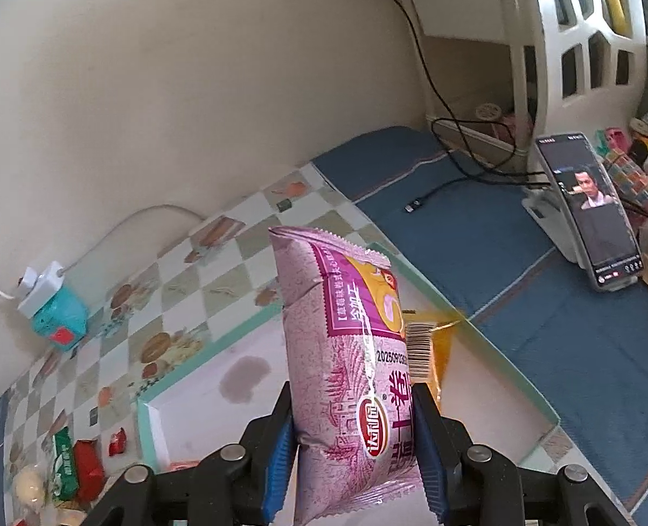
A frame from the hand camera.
Euclidean the surface at x=537, y=332–the surface at x=289, y=347 - 0.231 m.
the surface at x=293, y=260 depth from viewpoint - 0.109 m.
measured distance the surface at x=293, y=260 to the surface at x=305, y=356 - 0.032 m.
the surface at x=106, y=278 depth value - 0.493 m.
farther of the surface at x=181, y=398 and the surface at x=305, y=356 - The surface at x=181, y=398.
the surface at x=585, y=434 z-depth - 0.160 m.
